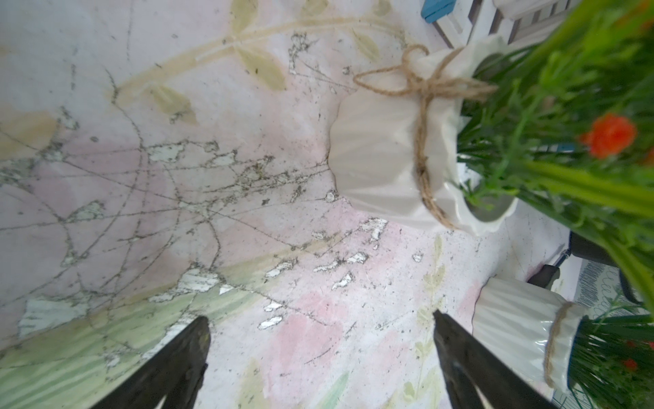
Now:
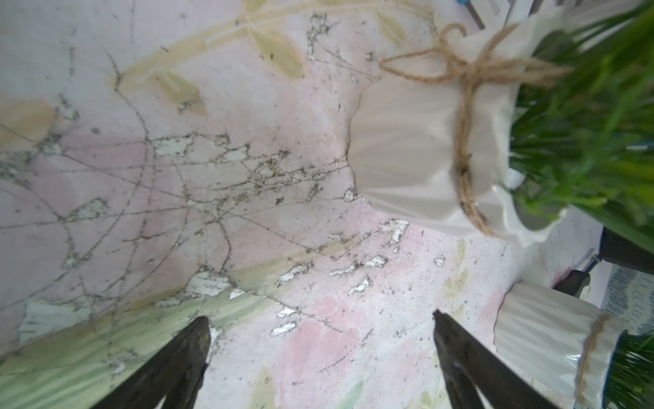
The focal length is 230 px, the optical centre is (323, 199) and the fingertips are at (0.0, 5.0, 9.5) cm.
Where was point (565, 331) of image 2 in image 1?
[533, 319]
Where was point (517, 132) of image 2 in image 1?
[464, 138]
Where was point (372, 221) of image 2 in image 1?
[352, 220]
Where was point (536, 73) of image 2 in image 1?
[472, 90]
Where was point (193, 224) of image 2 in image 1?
[185, 224]
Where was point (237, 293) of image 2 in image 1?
[226, 289]
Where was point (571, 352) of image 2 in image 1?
[538, 338]
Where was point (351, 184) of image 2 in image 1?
[332, 186]
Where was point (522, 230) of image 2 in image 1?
[474, 222]
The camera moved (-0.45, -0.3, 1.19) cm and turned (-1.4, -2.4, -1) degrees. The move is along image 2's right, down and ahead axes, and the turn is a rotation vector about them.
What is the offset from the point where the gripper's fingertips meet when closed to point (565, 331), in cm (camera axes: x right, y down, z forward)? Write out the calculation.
In image 1: (533, 319)
Lens distortion: small, but non-square pixels can throw off triangulation
Depth by eye: about 21.4 cm
Right of the camera: about 22.6 cm
Down from the camera: about 11.6 cm
Offset = (right, down, depth) - fingertips = (22.6, 11.6, 21.4) - (0.0, 5.0, 9.5) = (22.6, 6.6, 11.9) cm
Between the fingers? no
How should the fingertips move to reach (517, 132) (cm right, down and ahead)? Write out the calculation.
In image 1: (464, 138)
Lens distortion: small
With the camera's turn undone = (464, 138) rotated by (1.4, 2.4, 1) degrees = (480, 133)
Shift in x = 480 - 517 = -37 px
Pixels from centre = 480 - 323 = 157 px
Depth = (focal length * move right - pixels from centre * move ahead) / shift = (230 * (-0.45) - 157 * 1.19) / (-37) = (-103.5 - 186.83) / (-37) = -290.33 / (-37) = 7.8 cm
Right of the camera: about 6.6 cm
Down from the camera: about -2.1 cm
Offset = (right, down, depth) - fingertips = (6.6, -2.1, 7.8) - (0.0, 5.0, 9.5) = (6.6, -7.1, -1.7) cm
Between the fingers? no
